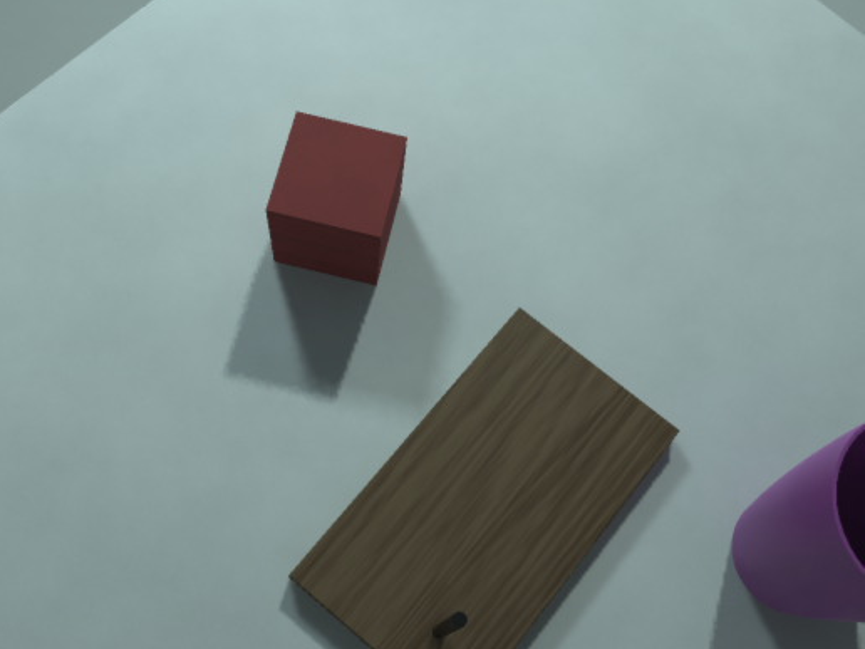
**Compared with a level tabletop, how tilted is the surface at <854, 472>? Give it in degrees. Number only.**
84

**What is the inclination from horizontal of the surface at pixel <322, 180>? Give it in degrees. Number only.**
0

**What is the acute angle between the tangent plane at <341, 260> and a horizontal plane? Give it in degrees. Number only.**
90

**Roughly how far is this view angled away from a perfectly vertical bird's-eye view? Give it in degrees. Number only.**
22

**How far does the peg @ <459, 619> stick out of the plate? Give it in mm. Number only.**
65

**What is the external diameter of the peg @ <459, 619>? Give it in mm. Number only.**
5

